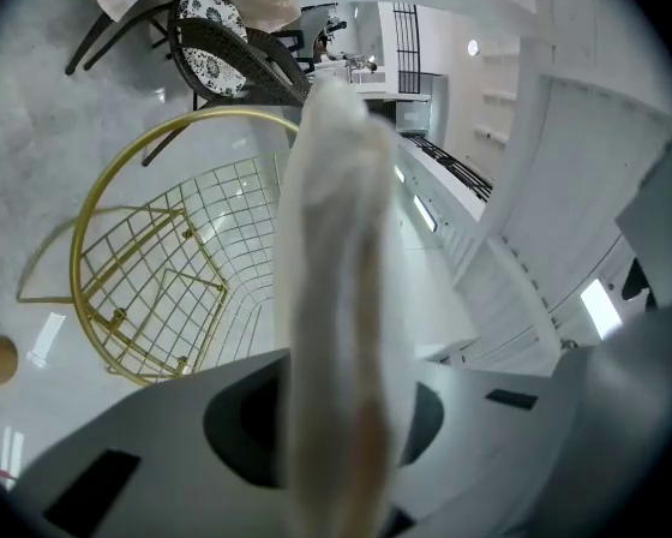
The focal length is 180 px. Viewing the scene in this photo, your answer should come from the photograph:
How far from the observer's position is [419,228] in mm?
3663

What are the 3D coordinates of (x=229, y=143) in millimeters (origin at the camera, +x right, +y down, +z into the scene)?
(-656, -786, 864)

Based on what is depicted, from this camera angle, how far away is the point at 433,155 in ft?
13.19

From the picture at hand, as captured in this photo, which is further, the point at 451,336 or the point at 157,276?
the point at 451,336

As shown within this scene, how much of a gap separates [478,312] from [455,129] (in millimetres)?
6217

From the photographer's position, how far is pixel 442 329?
2.44m

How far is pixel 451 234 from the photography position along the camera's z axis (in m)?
3.02

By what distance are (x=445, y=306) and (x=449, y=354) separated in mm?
1178

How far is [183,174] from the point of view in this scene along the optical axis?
56.1cm

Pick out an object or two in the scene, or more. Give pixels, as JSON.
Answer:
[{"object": "cushion", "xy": [336, 308]}, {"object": "gold chair", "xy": [162, 272]}]

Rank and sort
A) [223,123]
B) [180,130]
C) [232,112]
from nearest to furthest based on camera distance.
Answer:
[232,112], [180,130], [223,123]

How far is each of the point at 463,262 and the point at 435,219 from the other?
1017 mm

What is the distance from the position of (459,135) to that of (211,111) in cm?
788.0

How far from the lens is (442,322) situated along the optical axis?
8.200ft

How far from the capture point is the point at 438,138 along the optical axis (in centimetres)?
539.7

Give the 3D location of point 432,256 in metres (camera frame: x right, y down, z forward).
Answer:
(1.807, -0.214, 3.213)

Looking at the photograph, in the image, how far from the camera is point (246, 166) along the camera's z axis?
1100 millimetres

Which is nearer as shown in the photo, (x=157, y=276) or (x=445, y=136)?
(x=157, y=276)
